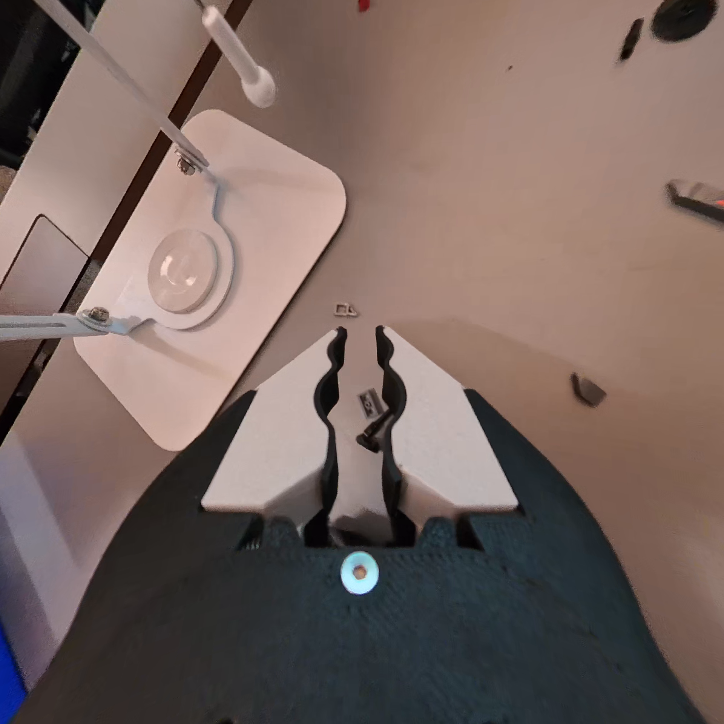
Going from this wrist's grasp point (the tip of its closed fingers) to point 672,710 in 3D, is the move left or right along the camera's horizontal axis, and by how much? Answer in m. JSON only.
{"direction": "right", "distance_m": 0.040}

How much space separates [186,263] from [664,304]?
11.05 inches

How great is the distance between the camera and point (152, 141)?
25.7cm

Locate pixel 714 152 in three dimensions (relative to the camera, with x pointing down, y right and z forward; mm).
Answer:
(-97, 164, 141)

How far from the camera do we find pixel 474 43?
180 millimetres

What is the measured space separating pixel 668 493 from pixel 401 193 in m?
0.204

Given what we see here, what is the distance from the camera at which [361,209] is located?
0.193m

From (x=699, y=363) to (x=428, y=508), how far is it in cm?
15.7

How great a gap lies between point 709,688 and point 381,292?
0.753ft

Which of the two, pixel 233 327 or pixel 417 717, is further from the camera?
pixel 233 327

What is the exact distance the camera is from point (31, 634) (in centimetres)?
24.9

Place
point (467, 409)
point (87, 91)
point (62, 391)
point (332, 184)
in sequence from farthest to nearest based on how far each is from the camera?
point (87, 91) → point (62, 391) → point (332, 184) → point (467, 409)

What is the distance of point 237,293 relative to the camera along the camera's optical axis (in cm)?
21.2

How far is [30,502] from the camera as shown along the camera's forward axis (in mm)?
263

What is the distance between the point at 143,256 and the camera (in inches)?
9.48

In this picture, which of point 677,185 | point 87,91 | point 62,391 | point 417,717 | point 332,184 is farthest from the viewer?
point 87,91

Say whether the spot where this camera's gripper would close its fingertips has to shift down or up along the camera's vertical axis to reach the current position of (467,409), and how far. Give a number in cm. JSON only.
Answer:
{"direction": "down", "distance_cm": 2.9}

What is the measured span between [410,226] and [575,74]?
11.4 cm

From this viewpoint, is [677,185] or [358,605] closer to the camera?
[358,605]

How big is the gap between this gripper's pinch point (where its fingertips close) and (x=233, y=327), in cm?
10.7

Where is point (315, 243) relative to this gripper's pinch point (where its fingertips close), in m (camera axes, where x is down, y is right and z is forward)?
(-0.062, -0.030, 0.046)

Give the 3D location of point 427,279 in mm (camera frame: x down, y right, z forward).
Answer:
(-48, 38, 177)

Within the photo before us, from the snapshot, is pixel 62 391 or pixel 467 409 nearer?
pixel 467 409

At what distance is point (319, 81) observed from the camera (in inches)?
8.30

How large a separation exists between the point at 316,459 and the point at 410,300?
12.8 cm

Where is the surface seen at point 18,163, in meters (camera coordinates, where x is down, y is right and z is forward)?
(-0.477, -0.823, 0.728)

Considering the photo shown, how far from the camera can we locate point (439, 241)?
0.580 ft
